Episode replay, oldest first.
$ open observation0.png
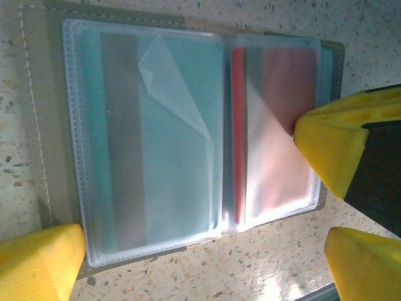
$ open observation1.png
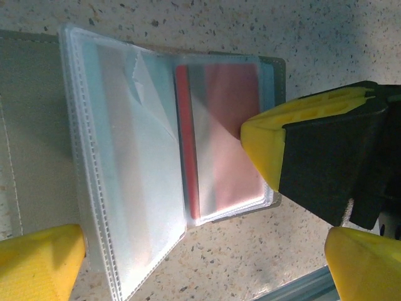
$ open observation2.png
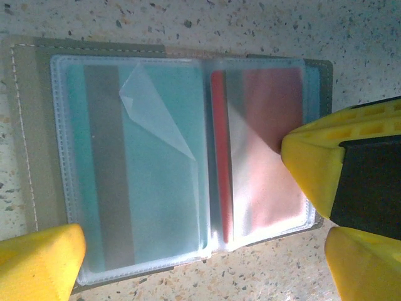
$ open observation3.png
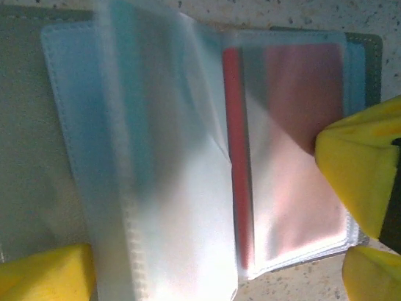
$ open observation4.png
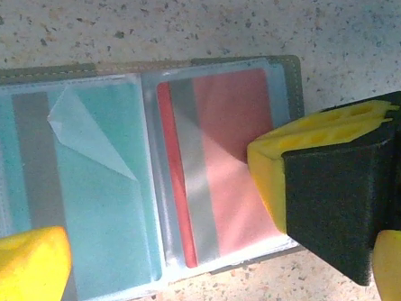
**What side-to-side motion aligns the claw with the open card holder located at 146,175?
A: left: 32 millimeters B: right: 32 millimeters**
A: left: 32 millimeters

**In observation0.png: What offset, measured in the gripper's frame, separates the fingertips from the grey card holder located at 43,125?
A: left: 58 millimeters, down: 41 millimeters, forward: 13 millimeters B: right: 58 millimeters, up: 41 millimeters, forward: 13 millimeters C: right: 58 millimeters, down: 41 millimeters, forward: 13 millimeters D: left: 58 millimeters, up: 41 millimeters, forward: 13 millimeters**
D: left: 58 millimeters, up: 41 millimeters, forward: 13 millimeters

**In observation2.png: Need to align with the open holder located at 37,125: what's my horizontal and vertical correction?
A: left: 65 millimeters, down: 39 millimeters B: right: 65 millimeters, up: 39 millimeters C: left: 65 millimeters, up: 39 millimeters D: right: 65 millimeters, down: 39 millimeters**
C: left: 65 millimeters, up: 39 millimeters

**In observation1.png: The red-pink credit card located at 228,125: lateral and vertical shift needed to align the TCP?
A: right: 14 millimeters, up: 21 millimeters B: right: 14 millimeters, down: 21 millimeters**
A: right: 14 millimeters, up: 21 millimeters

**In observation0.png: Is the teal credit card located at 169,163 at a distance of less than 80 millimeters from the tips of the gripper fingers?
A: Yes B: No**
A: Yes

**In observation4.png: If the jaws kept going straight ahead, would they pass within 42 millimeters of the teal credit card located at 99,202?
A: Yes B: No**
B: No

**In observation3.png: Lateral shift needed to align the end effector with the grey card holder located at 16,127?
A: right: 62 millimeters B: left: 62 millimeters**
B: left: 62 millimeters

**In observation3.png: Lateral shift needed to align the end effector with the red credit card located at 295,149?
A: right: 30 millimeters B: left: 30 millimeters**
A: right: 30 millimeters

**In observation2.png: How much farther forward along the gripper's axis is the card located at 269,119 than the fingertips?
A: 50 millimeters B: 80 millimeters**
A: 50 millimeters

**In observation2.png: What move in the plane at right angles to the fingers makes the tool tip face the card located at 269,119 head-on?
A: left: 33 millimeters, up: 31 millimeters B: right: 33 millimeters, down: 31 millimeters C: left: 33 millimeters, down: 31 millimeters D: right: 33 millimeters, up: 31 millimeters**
D: right: 33 millimeters, up: 31 millimeters

